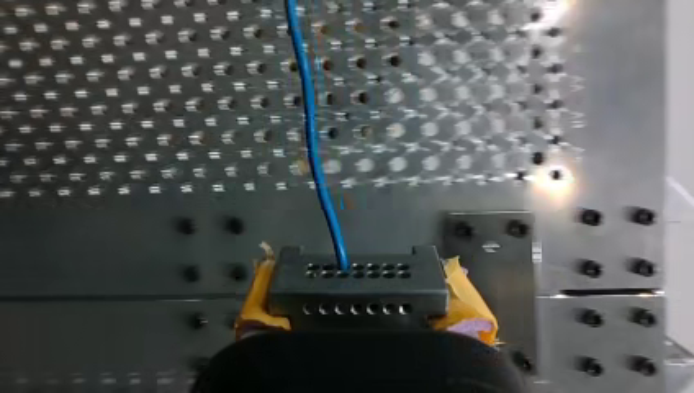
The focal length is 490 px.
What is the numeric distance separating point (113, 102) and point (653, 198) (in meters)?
0.324

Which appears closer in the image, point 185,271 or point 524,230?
point 524,230

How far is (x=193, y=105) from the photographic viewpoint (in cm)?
29.8

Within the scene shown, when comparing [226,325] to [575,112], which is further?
[226,325]

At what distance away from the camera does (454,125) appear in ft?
0.942

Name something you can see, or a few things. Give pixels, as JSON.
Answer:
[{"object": "cable", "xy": [315, 146]}, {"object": "connector", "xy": [359, 287]}]

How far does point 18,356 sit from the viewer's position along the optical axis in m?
0.329

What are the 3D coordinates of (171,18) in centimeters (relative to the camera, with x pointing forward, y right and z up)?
(29.3, -10.5, 11.3)

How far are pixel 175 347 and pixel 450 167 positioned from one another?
0.208 m

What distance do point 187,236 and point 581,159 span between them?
0.240m

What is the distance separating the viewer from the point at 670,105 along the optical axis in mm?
292

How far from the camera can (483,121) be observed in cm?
28.5

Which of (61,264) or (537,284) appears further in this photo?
(61,264)

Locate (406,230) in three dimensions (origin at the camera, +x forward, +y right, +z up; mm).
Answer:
(297, 35, -12)

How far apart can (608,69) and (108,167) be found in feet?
0.986

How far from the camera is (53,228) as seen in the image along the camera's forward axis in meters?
0.316

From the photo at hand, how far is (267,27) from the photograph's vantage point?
28.9 cm

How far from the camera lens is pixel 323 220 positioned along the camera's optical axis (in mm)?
300
